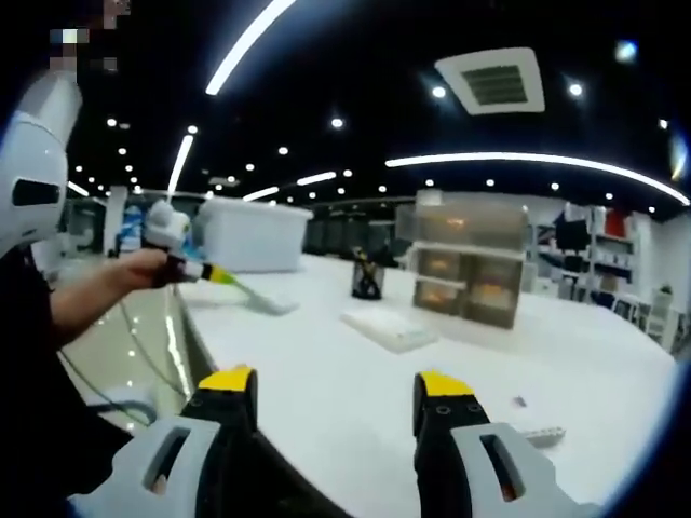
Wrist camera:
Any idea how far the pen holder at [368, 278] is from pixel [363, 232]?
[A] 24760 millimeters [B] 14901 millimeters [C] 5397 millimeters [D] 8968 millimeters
[C] 5397 millimeters
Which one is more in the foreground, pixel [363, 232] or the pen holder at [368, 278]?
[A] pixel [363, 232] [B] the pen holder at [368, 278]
[B] the pen holder at [368, 278]
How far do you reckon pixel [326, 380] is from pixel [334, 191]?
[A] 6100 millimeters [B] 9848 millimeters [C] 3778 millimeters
[A] 6100 millimeters
